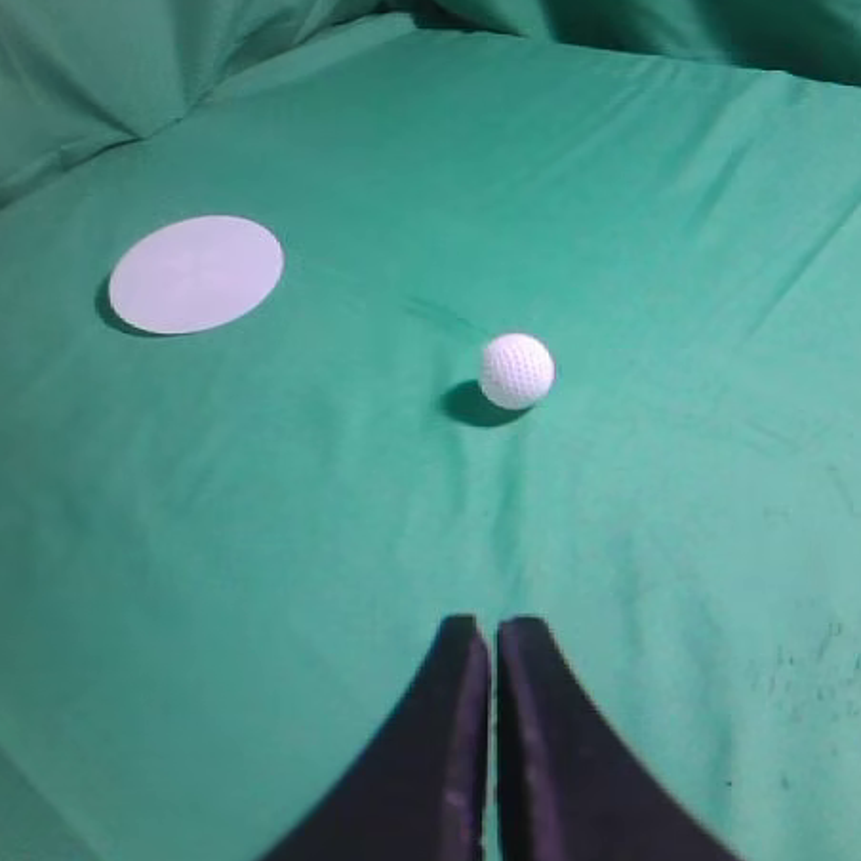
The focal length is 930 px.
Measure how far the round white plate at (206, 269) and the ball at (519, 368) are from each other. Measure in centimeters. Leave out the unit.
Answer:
28.9
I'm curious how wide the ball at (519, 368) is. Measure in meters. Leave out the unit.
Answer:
0.040
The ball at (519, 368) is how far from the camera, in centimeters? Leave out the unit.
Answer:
48.7
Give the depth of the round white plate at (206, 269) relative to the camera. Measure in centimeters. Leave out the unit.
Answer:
66.3
